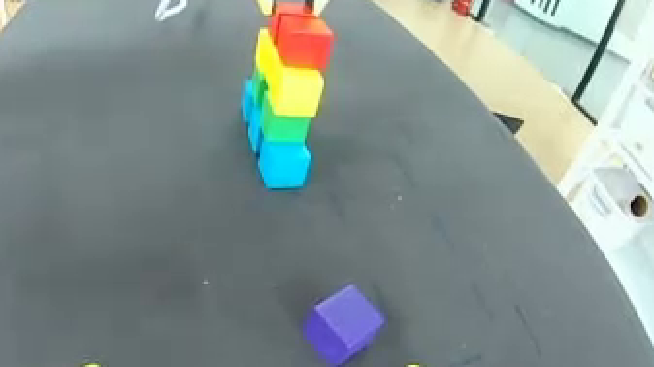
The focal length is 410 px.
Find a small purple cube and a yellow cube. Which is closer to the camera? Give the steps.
Small purple cube: at (344, 321), depth: about 21.2 cm
Yellow cube: at (297, 88), depth: about 26.7 cm
Depths: 21.2 < 26.7
Answer: small purple cube
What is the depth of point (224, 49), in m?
0.473
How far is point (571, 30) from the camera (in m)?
2.624
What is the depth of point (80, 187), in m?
0.289
